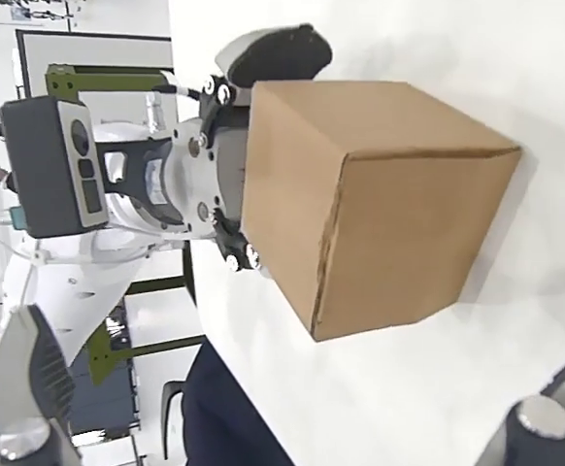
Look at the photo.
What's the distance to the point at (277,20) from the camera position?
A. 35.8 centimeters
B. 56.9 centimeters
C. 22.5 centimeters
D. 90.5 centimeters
A

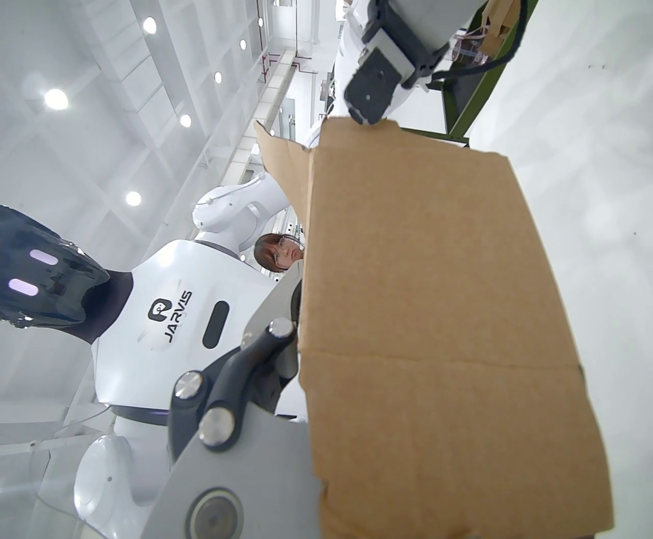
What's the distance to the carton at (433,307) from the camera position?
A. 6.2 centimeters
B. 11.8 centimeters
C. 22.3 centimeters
A

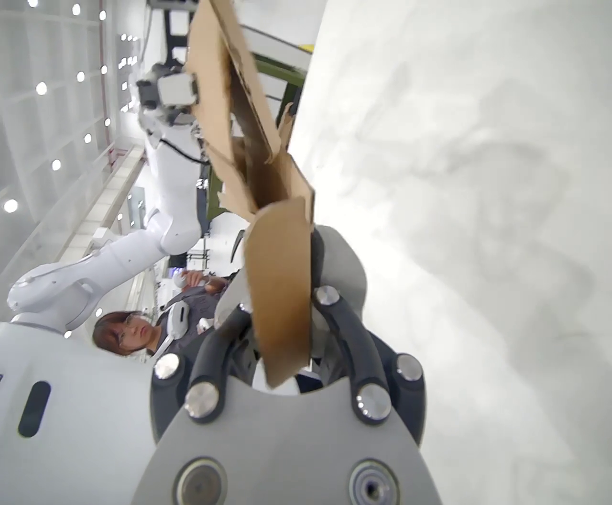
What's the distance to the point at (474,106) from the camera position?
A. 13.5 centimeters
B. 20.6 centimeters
B

